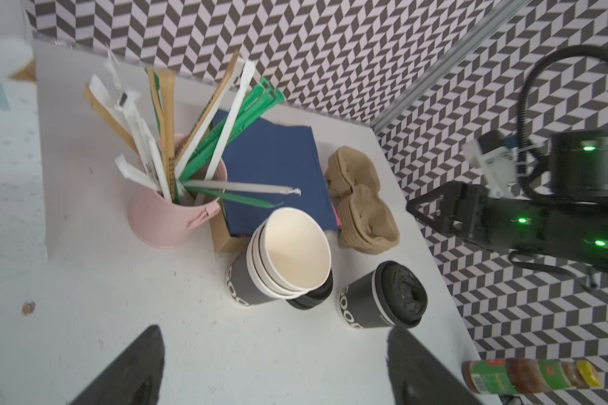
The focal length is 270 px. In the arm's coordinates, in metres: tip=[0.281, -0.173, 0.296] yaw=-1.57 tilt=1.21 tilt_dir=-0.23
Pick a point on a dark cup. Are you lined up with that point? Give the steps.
Dark cup: at (386, 299)
Going straight down, the gripper lands at: (127, 386)
Gap right in the image: about 0.297 m
Gap up in the image: about 0.096 m
Image right, in the arm's axes = (cos(yaw), sin(yaw)) = (cos(-1.57), sin(-1.57)) = (0.001, -1.000)
Image up, in the arm's axes = (-sin(yaw), cos(yaw)) = (1.000, 0.001)
Move = gap right * image right + gap up * image up = 0.297 * (0.001, -1.000) + 0.096 * (1.000, 0.001) = (0.096, -0.297) m
Goal = tip + move = (0.281, -0.173) + (0.096, -0.297) = (0.377, -0.470) m
Length of the move = sqrt(0.096^2 + (-0.297)^2) = 0.312 m
Lined up (within 0.02 m)? 0.312 >= 0.02, so no
